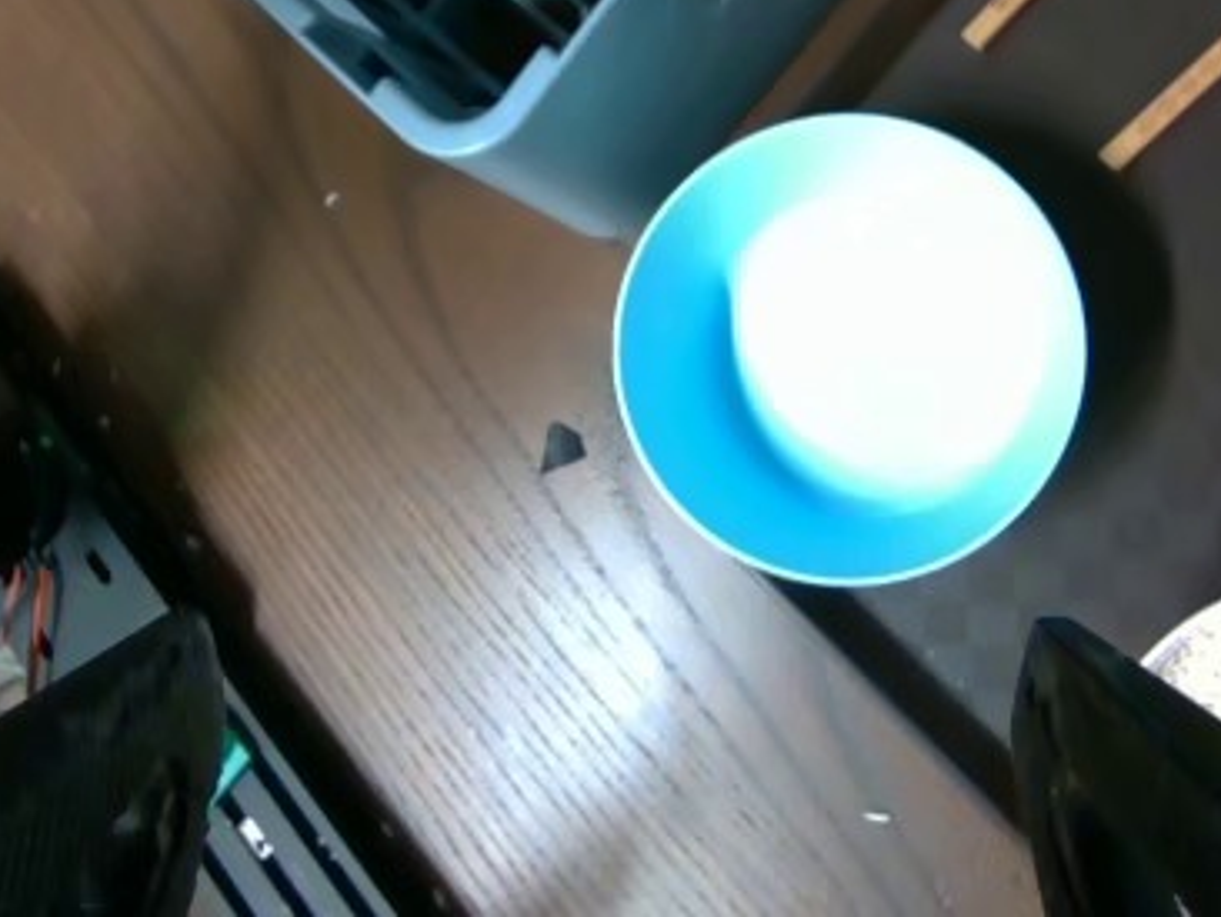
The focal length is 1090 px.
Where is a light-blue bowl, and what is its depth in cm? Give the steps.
Location: (802, 528)
Edge pixels: (685, 185), (1015, 515)
Size in the image = √((1015 − 685)² + (515 − 185)²) = 467 px
Actual size ≈ 11.9 cm
Distance = focal length × actual size ÷ size in the image = 1090 × 11.9 ÷ 467 = 27.8 cm
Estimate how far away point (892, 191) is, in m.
0.301
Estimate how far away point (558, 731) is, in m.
0.348
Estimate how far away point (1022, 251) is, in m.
0.268
